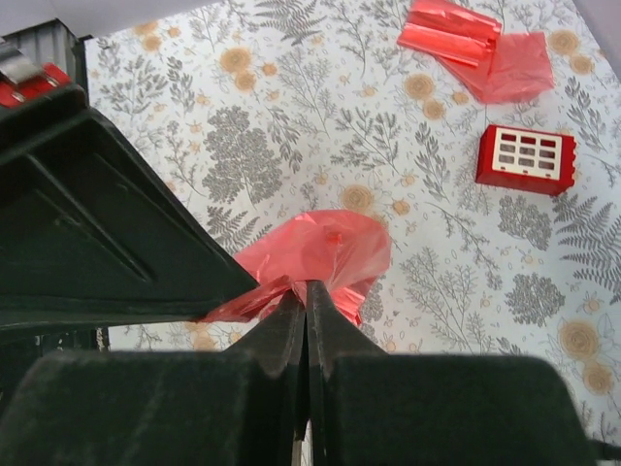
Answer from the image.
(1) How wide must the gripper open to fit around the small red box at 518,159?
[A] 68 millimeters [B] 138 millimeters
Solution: A
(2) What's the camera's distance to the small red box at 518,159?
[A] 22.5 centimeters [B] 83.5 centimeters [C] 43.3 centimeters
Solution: C
